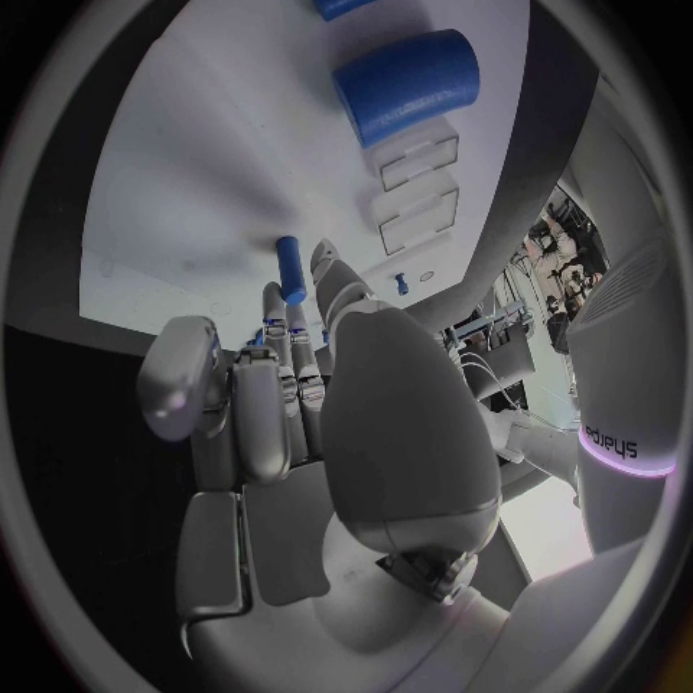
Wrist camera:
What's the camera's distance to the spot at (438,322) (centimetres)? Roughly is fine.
55
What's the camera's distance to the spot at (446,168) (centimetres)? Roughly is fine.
10
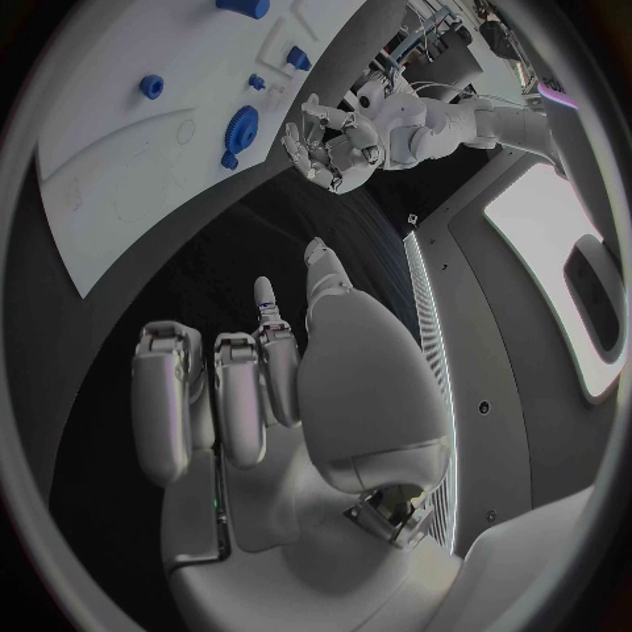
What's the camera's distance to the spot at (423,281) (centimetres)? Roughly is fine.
218
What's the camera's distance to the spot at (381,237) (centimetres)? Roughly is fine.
189
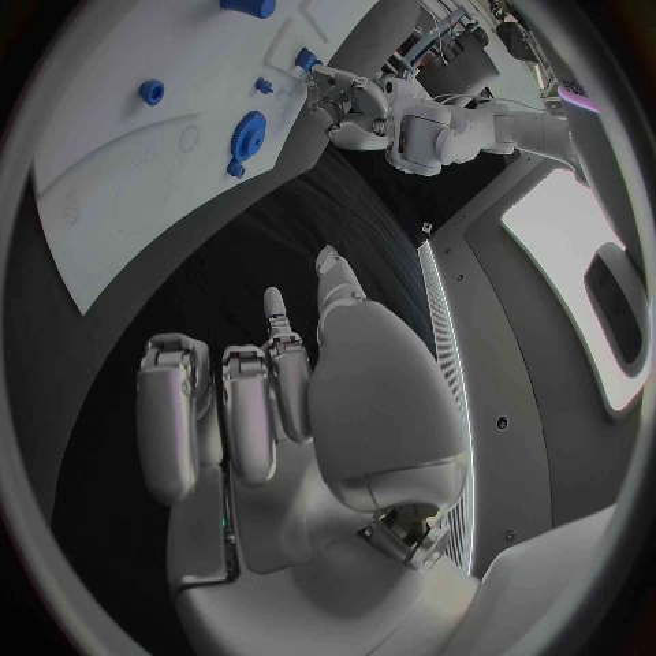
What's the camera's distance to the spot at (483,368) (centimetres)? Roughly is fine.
135
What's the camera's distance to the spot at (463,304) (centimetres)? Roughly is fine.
176
